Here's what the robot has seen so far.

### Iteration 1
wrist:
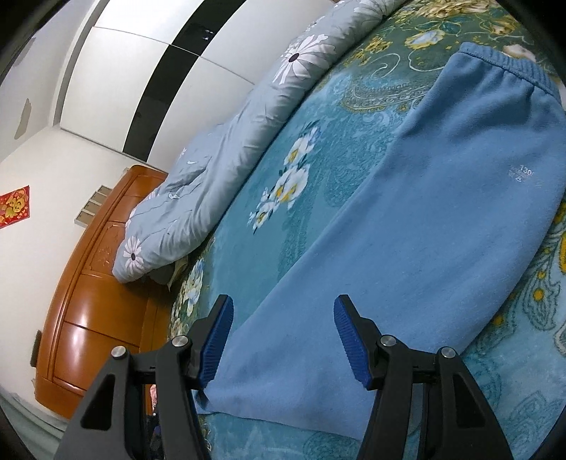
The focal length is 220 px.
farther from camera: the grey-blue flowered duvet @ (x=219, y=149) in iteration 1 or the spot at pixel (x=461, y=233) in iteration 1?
The grey-blue flowered duvet @ (x=219, y=149) in iteration 1.


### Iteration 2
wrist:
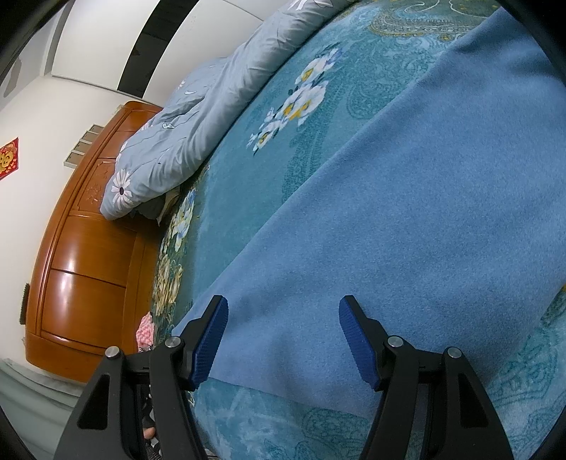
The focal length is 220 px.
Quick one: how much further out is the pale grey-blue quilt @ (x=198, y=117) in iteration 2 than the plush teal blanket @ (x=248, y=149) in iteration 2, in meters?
0.172 metres.

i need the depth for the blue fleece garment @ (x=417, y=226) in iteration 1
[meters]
0.134 metres.

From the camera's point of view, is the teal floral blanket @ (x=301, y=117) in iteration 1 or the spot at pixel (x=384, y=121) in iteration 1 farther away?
The teal floral blanket @ (x=301, y=117) in iteration 1.

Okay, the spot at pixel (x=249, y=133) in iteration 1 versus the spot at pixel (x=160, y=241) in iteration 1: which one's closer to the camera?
The spot at pixel (x=249, y=133) in iteration 1.

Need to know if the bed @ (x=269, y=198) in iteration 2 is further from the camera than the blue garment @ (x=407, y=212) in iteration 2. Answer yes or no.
Yes.

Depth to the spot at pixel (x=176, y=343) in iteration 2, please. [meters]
0.072 metres.

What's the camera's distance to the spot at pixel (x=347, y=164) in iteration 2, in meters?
0.146 metres.

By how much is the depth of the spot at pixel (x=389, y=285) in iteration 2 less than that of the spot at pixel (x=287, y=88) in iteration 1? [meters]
0.308 metres.

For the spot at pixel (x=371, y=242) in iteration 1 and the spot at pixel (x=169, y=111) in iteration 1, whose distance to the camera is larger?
The spot at pixel (x=169, y=111) in iteration 1.

